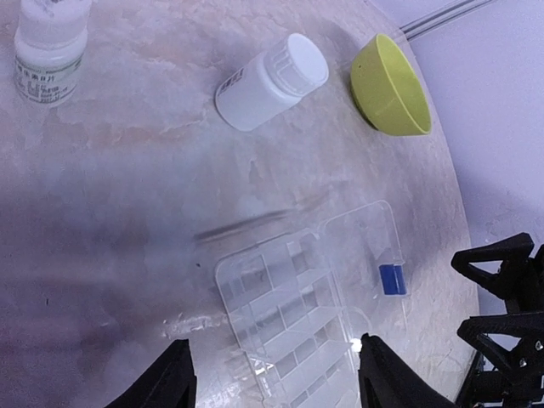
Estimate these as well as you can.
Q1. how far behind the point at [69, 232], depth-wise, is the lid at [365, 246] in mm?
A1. approx. 134 mm

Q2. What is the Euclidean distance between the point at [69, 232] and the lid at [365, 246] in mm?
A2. approx. 205 mm

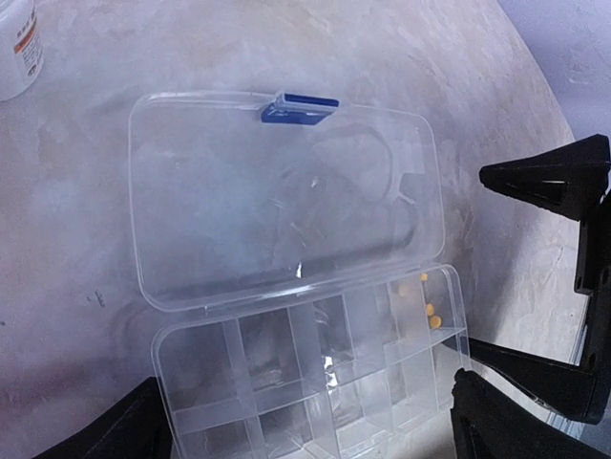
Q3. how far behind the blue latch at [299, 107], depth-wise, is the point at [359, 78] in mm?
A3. approx. 34 mm

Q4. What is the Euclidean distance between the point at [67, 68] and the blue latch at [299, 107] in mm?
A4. approx. 97 mm

